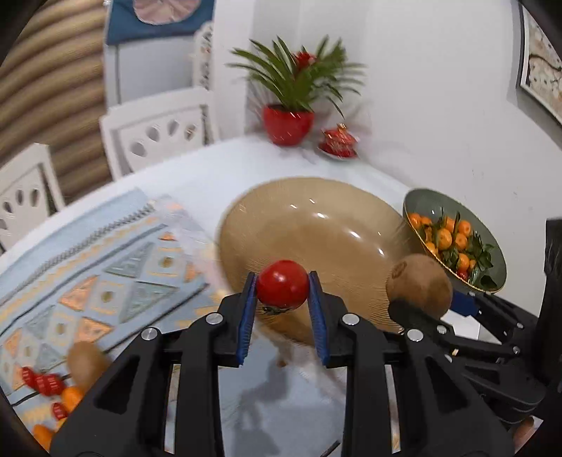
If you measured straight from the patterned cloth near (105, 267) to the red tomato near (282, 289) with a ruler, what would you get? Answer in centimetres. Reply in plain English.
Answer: About 27.8 centimetres apart.
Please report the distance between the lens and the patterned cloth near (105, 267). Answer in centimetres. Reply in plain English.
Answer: Somewhere near 22.7 centimetres.
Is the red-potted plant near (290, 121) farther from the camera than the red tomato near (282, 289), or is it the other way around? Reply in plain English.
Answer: Probably the red-potted plant.
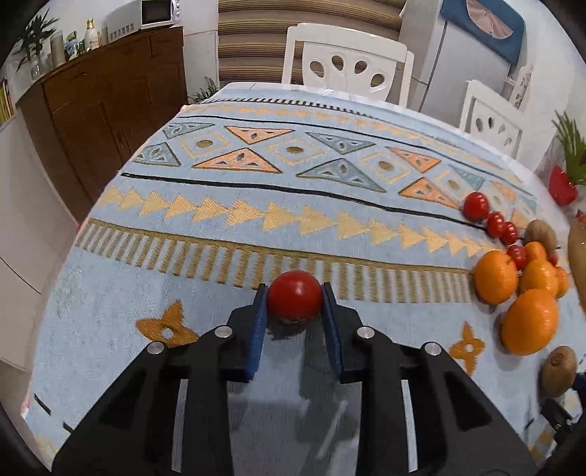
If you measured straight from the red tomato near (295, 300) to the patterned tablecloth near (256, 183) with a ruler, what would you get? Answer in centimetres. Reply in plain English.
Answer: About 11.8 centimetres apart.
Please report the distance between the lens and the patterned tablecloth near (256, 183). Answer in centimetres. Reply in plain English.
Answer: Somewhere near 18.6 centimetres.
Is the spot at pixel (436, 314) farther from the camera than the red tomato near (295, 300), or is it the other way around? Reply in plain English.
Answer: Probably the spot at pixel (436, 314).
